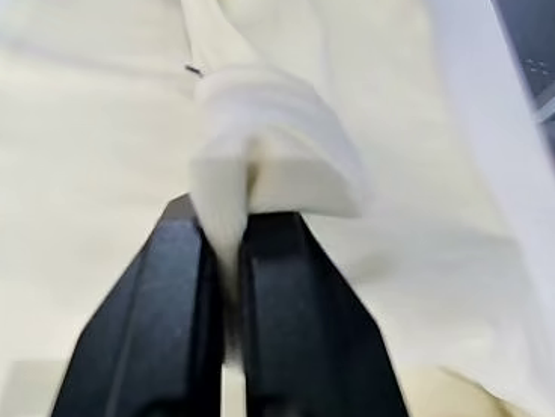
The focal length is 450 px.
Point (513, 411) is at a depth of 0.160 m.
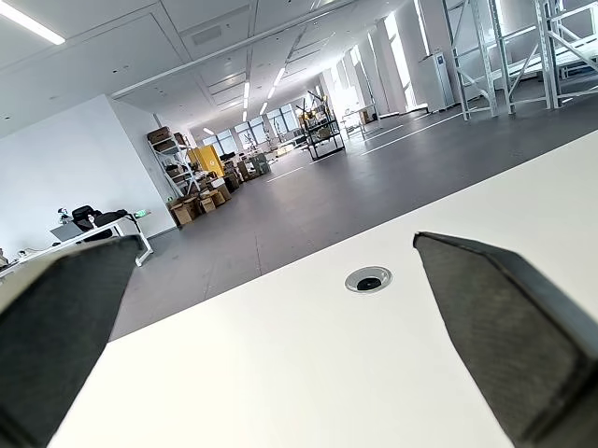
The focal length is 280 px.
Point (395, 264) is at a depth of 0.422 m.
